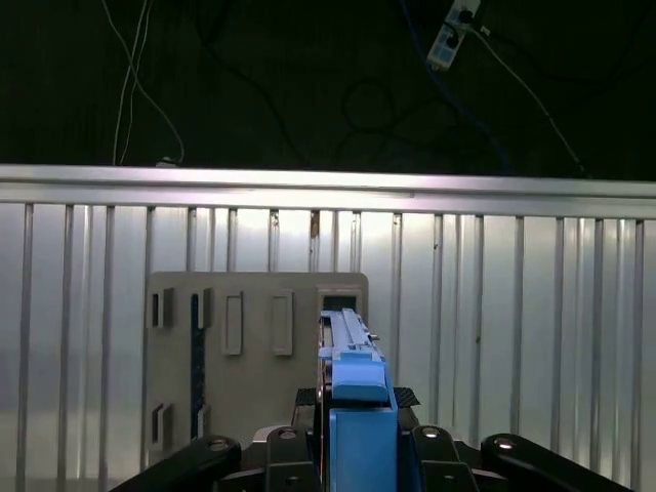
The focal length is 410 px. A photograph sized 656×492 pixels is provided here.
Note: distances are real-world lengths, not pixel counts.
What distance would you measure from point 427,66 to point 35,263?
3.868 ft

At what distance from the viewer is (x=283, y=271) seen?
39.3 centimetres

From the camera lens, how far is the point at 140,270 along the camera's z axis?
393 millimetres

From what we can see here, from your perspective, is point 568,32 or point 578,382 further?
point 568,32

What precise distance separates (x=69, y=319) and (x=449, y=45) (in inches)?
49.53

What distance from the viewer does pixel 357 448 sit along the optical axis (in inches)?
4.84

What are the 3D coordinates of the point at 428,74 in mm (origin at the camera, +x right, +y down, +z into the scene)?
(315, -536, 1232)

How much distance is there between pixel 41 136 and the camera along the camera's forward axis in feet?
4.096

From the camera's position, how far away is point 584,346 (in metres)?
0.392

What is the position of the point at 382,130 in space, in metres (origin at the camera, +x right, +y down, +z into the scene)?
(0.174, -0.364, 1.237)

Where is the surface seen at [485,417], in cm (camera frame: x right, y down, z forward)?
(15.4, 16.2, 39.0)

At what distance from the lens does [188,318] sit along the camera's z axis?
38.3cm

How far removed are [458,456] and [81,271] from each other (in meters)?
0.399

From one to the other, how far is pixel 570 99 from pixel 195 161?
1.167 m

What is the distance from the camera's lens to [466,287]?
394 millimetres

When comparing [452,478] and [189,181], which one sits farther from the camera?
[189,181]

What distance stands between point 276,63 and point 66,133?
687 millimetres

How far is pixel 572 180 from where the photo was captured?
0.393 metres

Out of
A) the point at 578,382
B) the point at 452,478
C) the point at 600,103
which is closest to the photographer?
the point at 452,478

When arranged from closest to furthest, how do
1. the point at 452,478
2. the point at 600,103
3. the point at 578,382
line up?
the point at 452,478 < the point at 578,382 < the point at 600,103

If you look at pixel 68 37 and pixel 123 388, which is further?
pixel 68 37

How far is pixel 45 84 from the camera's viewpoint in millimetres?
1250

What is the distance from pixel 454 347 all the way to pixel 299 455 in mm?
324
